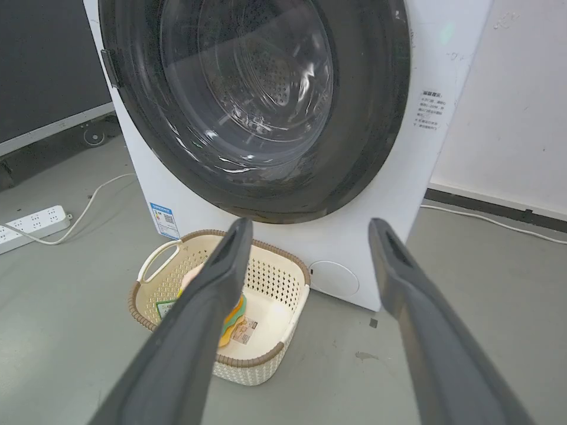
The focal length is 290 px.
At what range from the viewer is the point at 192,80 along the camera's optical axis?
537 mm

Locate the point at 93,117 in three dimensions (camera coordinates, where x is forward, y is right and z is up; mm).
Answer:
(1209, -777, 391)

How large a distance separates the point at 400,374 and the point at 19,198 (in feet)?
4.22

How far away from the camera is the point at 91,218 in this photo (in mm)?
930

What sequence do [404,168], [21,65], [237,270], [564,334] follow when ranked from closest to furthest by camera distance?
[237,270] < [404,168] < [564,334] < [21,65]

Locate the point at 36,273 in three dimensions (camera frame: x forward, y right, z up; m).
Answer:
(0.761, -0.635, -0.156)

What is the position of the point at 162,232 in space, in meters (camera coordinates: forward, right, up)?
(0.805, -0.329, -0.055)

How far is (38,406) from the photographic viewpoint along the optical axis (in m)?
0.52

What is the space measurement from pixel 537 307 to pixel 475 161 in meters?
0.44

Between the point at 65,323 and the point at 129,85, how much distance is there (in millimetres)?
529

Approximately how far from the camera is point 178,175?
58.1cm

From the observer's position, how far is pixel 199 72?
0.54 meters

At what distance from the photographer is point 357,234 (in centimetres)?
51.9

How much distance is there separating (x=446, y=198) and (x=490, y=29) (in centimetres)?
49.8

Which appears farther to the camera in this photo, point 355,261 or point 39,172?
point 39,172

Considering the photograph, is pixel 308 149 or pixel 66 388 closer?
pixel 308 149

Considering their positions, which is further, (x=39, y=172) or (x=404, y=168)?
(x=39, y=172)

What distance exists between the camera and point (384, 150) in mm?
357

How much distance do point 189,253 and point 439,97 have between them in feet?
1.80

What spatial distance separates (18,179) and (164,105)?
98.7cm

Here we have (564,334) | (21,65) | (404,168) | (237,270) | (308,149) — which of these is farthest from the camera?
(21,65)

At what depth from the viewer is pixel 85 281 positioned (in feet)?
2.42

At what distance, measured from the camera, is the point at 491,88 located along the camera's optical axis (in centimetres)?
72.8
